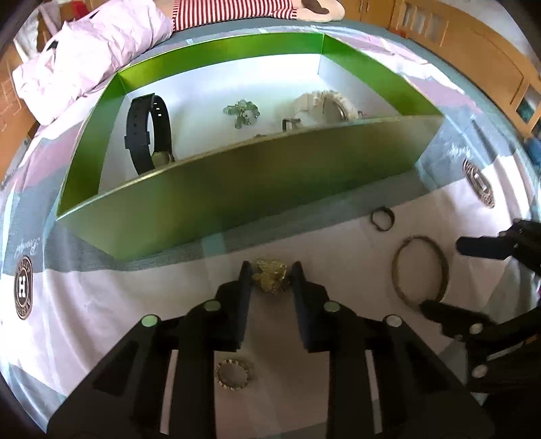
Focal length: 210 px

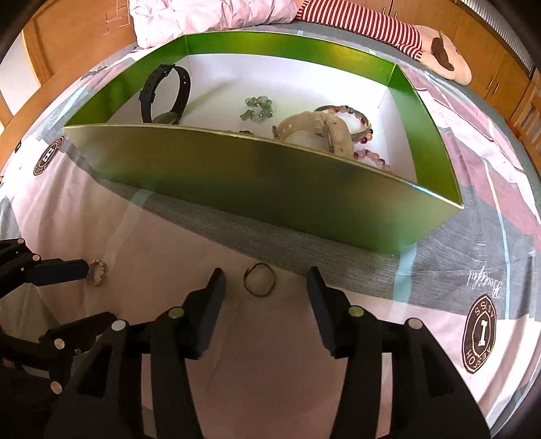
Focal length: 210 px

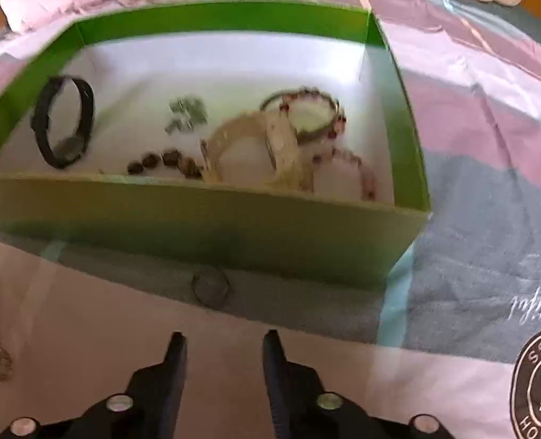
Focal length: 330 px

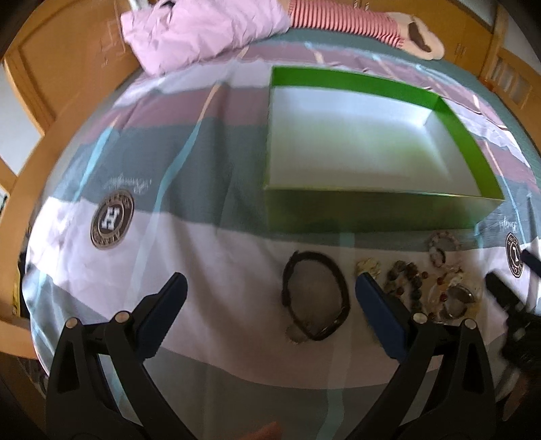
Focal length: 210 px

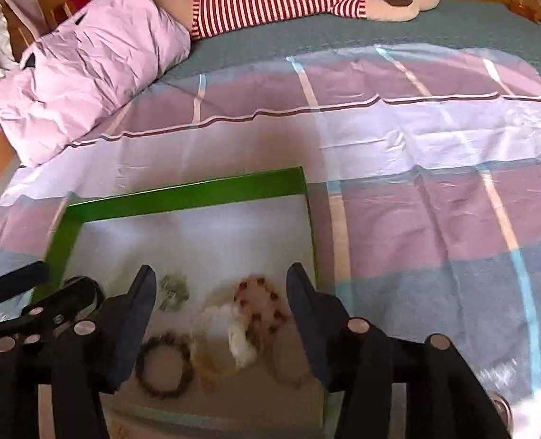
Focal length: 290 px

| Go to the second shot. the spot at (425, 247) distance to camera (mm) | 134 |
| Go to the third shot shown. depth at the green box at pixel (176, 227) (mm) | 145 |
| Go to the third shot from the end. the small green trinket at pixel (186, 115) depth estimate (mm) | 241 |
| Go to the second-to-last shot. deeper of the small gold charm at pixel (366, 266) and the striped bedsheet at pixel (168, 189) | striped bedsheet |
